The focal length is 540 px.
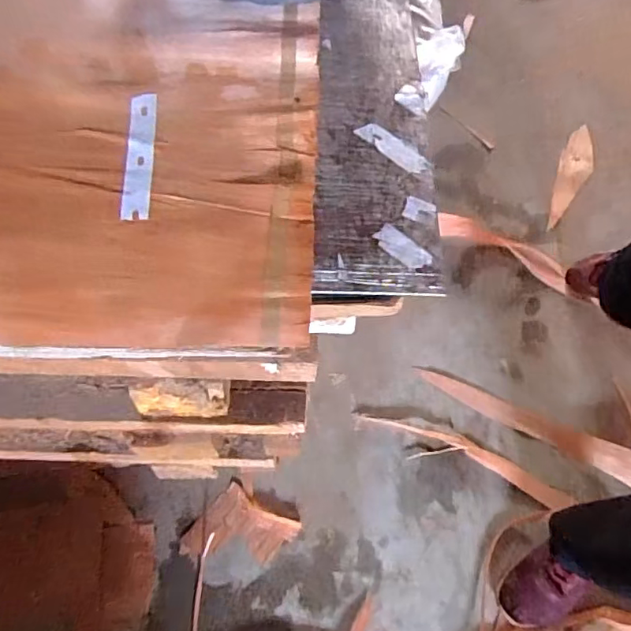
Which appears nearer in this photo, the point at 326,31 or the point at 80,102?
the point at 80,102

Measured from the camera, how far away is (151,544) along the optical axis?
0.921m

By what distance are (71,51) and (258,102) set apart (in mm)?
109

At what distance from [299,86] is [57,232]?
14.8 centimetres

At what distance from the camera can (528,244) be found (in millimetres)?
1214

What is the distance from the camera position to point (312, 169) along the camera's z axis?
0.274 meters

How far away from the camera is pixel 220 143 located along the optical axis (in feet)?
0.913

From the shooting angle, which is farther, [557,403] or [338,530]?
[557,403]

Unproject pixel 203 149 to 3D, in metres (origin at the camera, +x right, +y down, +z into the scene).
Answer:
(-0.057, -0.085, 0.276)

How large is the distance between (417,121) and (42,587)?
94.5cm

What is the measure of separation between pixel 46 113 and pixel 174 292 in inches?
4.99

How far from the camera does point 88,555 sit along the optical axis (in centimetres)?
91.2

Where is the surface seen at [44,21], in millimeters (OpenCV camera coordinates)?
(-153, -166, 303)

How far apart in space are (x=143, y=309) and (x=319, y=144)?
123 mm

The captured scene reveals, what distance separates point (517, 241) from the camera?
1.214 metres

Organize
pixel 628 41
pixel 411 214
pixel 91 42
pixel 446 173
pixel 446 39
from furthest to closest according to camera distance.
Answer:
1. pixel 628 41
2. pixel 446 173
3. pixel 446 39
4. pixel 91 42
5. pixel 411 214

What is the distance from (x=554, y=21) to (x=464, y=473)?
1403mm

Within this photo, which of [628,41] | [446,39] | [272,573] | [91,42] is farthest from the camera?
[628,41]

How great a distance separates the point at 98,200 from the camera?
0.858ft

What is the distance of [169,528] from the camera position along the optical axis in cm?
92.8

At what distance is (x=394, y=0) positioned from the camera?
34.4 centimetres

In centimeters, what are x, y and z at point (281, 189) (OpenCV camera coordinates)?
(-1.6, -6.1, 26.2)
